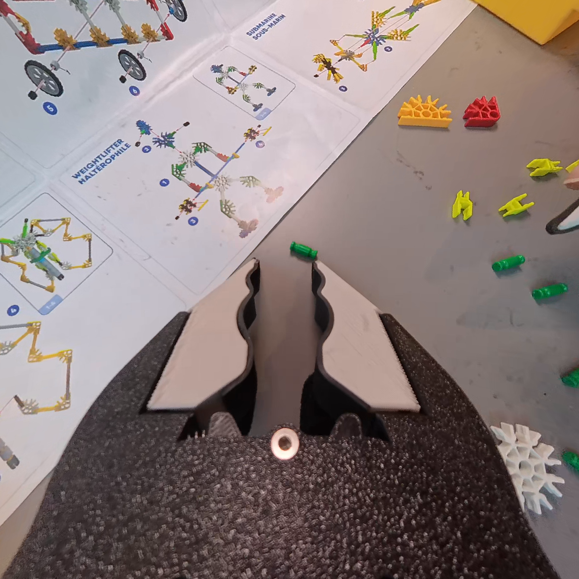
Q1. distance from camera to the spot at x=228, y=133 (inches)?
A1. Its depth is about 7 in.

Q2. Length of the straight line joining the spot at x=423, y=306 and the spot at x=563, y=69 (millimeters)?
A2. That's roughly 248 mm.

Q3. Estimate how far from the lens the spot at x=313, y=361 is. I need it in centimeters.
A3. The depth is 14 cm.

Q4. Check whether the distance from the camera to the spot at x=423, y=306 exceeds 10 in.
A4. Nope.

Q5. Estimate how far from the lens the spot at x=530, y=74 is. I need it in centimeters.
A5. About 20 cm.

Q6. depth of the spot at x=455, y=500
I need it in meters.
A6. The camera is 0.04 m from the spot at x=455, y=500.

